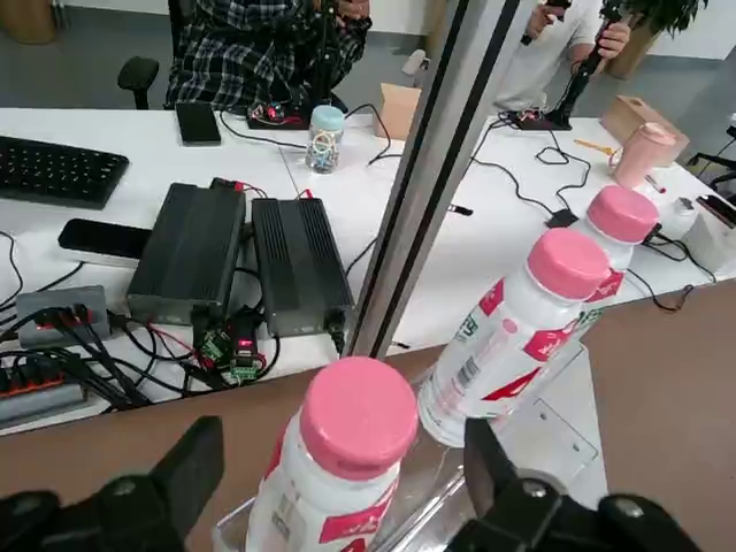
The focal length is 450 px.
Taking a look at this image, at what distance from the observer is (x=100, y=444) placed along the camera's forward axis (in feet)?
1.58

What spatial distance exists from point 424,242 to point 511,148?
0.94 m

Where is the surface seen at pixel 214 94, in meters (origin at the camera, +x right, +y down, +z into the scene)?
(-0.466, -0.563, 1.330)

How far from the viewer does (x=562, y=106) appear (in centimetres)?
140.3

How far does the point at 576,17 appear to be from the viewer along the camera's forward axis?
134.7 centimetres

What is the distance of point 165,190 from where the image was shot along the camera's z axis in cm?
80.5

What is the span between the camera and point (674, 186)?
1268 mm

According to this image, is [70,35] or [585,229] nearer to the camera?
[585,229]

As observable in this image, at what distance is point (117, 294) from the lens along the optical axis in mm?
630

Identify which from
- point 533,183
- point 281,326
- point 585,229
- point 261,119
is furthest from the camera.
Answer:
point 533,183

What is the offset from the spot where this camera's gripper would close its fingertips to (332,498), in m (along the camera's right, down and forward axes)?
(-0.005, 0.026, 0.002)

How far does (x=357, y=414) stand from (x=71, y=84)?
9.747ft

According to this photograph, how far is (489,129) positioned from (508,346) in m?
1.15

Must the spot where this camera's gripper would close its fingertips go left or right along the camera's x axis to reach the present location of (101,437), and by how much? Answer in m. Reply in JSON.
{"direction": "left", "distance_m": 0.288}

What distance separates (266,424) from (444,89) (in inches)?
16.65

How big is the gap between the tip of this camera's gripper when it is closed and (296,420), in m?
0.03

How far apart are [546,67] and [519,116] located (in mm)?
202

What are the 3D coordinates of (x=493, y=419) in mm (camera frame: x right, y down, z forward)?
(92, 101, 330)

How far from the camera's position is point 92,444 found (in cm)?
48.1

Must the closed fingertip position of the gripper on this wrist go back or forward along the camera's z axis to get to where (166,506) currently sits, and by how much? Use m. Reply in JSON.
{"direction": "back", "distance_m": 0.053}

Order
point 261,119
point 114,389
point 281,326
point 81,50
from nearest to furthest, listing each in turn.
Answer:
point 114,389
point 281,326
point 261,119
point 81,50

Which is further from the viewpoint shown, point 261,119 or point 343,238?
point 261,119

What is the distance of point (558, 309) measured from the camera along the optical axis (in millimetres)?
247

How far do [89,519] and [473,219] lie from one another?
92.1cm

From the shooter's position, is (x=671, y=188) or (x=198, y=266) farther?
(x=671, y=188)

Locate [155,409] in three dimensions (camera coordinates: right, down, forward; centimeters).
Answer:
(-25.2, 15.0, 52.2)

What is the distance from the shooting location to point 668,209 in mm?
1158
